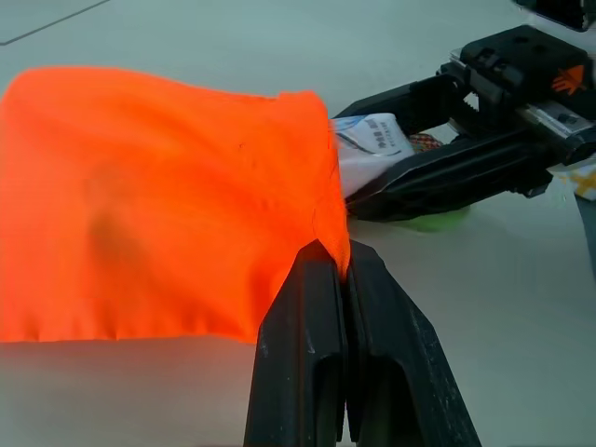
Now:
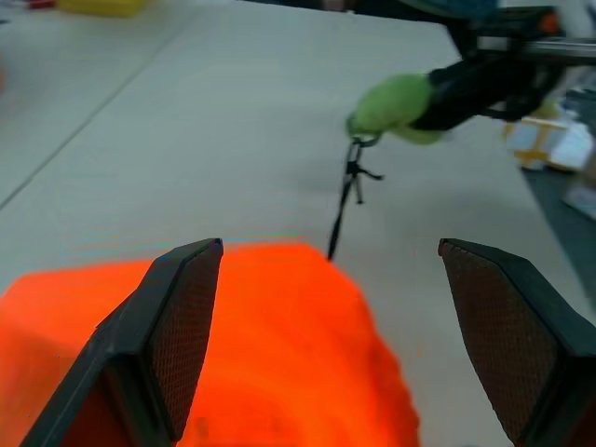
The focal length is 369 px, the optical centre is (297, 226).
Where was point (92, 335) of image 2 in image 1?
on the gripper
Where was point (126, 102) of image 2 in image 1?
out of view
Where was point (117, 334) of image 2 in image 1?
on the gripper
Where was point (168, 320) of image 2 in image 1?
on the gripper
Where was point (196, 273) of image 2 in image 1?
on the gripper
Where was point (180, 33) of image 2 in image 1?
out of view
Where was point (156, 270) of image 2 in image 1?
on the gripper
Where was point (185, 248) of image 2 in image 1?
on the gripper
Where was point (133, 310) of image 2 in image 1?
on the gripper
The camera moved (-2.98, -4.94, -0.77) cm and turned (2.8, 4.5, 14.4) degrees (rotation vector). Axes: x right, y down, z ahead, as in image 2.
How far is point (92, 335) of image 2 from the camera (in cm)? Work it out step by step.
Same point in image 1: it moves with the camera, so can't triangulate
Estimated depth ≈ 6.2 cm
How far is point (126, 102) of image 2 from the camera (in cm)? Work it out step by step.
Same point in image 1: out of view, so can't triangulate
Estimated depth ≈ 34.6 cm
